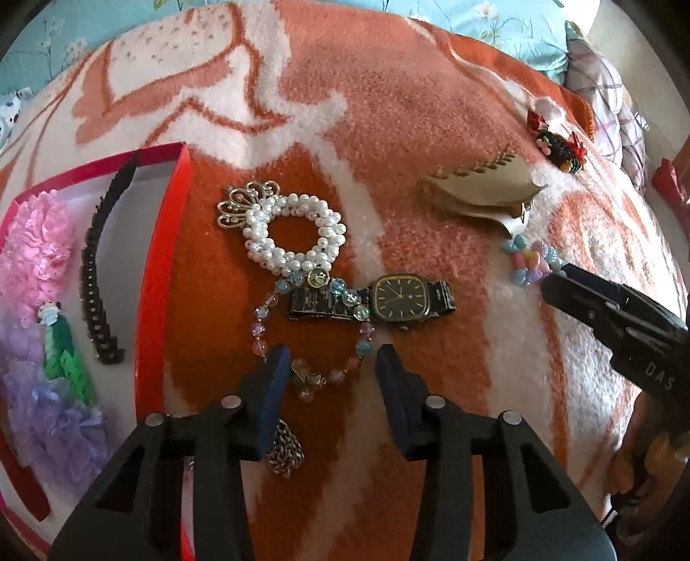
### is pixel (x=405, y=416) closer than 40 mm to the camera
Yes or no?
no

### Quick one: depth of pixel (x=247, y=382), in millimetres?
~88 mm

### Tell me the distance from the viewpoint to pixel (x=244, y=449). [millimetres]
~63 mm

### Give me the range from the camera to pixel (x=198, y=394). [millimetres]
~113 mm

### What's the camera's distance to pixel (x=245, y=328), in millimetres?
~133 mm

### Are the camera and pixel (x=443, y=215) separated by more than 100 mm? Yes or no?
yes

